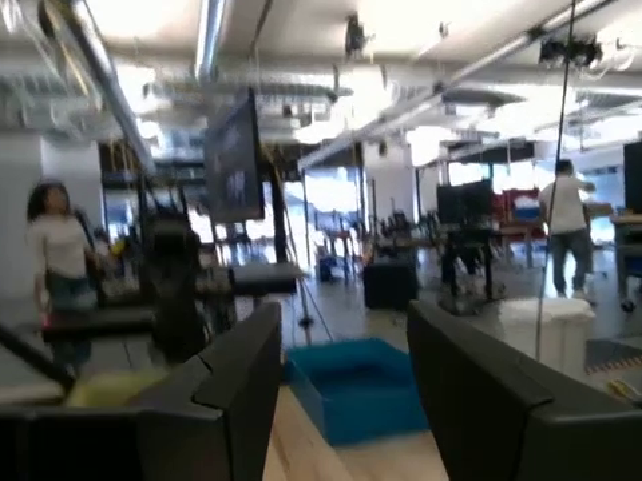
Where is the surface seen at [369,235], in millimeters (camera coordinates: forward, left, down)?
(5423, -603, -57)

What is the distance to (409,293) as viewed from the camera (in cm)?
492.8

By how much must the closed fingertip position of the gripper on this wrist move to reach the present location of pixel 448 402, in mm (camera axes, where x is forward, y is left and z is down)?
(-26, -17, 12)

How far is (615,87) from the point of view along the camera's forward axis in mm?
4866

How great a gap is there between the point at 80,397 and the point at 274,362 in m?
0.628

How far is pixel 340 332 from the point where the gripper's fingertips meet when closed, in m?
4.225

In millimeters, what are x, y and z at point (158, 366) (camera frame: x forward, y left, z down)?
(710, 270, 210)

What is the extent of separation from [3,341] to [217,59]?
4.096 meters

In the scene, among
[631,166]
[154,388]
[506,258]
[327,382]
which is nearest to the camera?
[154,388]

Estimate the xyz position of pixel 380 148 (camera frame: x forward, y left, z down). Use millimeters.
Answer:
(5444, -739, -1141)

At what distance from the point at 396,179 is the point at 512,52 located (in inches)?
72.41

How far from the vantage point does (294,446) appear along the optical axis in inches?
21.87

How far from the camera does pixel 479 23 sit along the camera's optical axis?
3955mm

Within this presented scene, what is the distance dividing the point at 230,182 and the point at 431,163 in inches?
178.00

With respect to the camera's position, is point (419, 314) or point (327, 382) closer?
point (419, 314)

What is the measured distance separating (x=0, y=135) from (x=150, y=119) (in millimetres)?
1542

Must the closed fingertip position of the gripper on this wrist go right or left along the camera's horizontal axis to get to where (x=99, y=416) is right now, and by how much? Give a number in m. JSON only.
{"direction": "left", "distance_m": 0.025}

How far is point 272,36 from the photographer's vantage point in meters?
4.078

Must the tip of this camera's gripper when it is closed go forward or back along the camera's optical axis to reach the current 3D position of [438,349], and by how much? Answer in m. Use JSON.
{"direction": "back", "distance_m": 0.021}

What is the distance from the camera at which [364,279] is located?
196.86 inches

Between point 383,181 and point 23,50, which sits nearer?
point 23,50

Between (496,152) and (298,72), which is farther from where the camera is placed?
(496,152)

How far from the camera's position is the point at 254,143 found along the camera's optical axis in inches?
46.11

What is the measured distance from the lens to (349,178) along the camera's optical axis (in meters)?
5.438

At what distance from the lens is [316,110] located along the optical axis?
5.101 metres

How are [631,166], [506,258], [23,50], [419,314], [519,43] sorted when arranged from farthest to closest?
[506,258]
[519,43]
[23,50]
[631,166]
[419,314]

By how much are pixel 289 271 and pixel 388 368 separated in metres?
0.599
